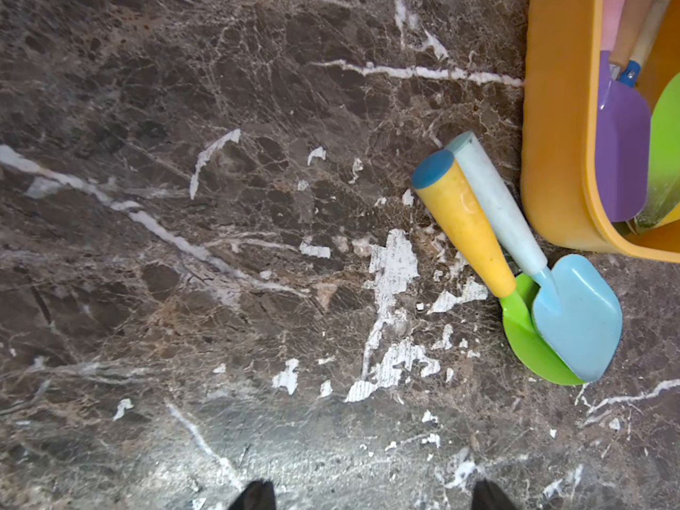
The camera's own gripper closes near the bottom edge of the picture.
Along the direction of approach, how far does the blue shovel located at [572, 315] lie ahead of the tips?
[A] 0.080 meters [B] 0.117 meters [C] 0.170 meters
[C] 0.170 meters
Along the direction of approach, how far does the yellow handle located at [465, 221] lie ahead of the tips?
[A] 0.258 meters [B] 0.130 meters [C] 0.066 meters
[B] 0.130 meters
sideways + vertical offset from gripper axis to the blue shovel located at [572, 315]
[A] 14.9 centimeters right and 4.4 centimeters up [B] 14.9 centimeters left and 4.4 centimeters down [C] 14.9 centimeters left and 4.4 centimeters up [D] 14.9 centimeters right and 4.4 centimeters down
[D] 14.9 centimeters right and 4.4 centimeters down
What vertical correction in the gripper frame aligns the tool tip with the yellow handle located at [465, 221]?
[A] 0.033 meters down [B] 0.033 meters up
[B] 0.033 meters up
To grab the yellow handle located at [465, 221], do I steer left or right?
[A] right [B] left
[A] right
